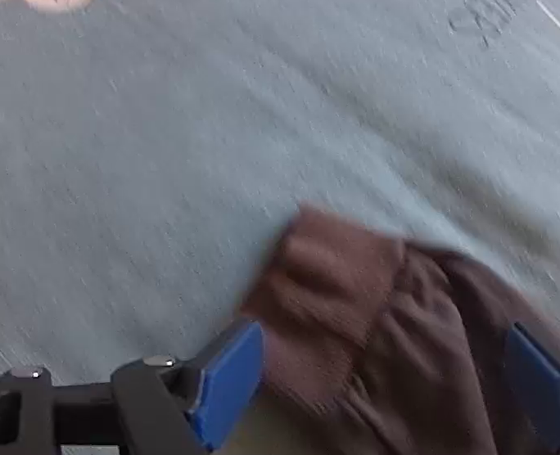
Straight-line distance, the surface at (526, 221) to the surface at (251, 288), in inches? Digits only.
5.3
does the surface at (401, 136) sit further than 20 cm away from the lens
yes
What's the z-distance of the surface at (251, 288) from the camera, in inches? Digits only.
9.1
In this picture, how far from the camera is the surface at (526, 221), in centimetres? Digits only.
26.9
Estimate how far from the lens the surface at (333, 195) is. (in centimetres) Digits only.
25.8
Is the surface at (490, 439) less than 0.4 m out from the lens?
yes
